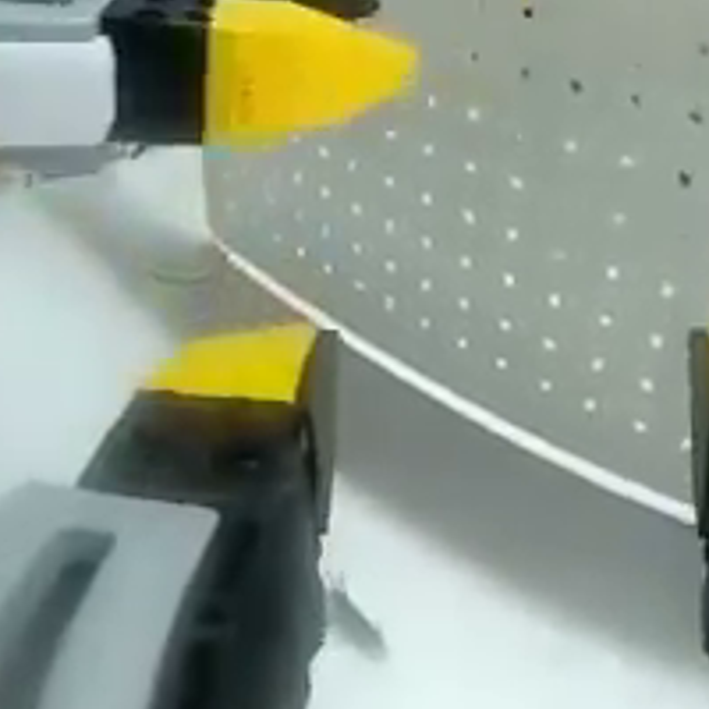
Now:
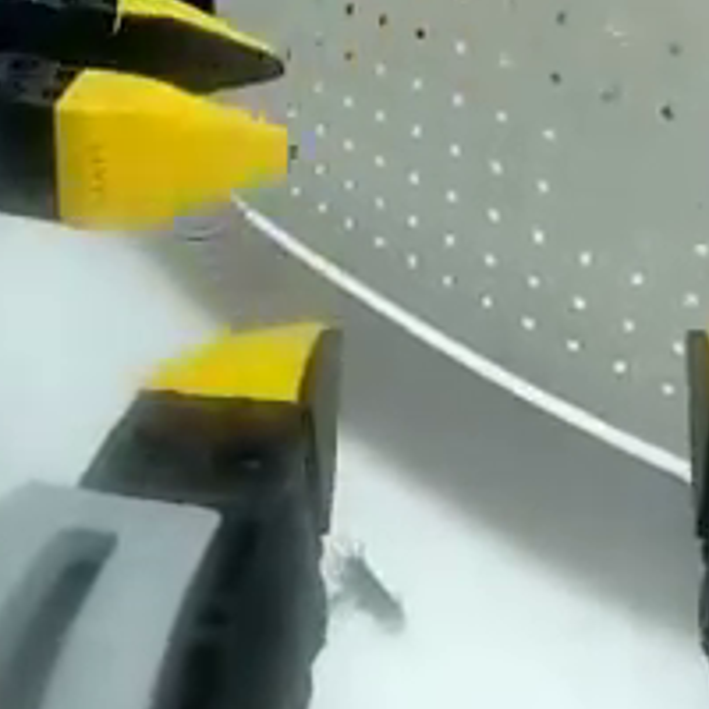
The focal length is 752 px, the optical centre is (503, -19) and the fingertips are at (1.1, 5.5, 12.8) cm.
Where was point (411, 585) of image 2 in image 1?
[392, 618]
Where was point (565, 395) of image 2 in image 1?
[538, 431]
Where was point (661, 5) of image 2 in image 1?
[620, 58]
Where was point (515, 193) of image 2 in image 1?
[486, 240]
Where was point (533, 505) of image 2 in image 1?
[511, 539]
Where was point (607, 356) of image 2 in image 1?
[578, 394]
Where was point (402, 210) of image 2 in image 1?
[379, 256]
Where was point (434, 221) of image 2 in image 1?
[410, 266]
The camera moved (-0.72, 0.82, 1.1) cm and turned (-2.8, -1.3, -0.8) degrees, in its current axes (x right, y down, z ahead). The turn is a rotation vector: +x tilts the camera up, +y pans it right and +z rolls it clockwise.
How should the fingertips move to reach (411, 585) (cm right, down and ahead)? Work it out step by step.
Same point in image 1: (392, 618)
Lens distortion: too large to triangulate
Estimated depth ≈ 22.4 cm
Right of the camera ≈ -3.6 cm
Down from the camera ≈ 23.9 cm
Offset = (right, down, depth) − fingertips = (-3.6, 23.9, 22.4) − (1.1, 5.5, 12.8) = (-4.7, 18.4, 9.6) cm
Between the fingers? no
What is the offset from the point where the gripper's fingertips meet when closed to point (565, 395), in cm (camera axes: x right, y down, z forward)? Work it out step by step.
Same point in image 1: (538, 431)
Lens distortion: too large to triangulate
Estimated depth ≈ 33.0 cm
Right of the camera ≈ 3.1 cm
Down from the camera ≈ 20.5 cm
Offset = (right, down, depth) − fingertips = (3.1, 20.5, 33.0) − (1.1, 5.5, 12.8) = (2.0, 15.0, 20.2) cm
Between the fingers? no
